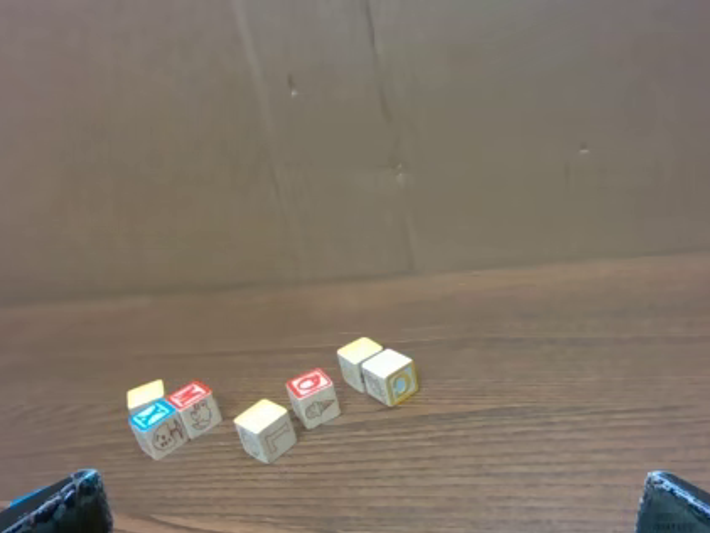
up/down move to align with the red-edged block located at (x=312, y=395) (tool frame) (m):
down: 0.166
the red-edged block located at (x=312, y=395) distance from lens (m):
0.415
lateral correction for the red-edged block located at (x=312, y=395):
left
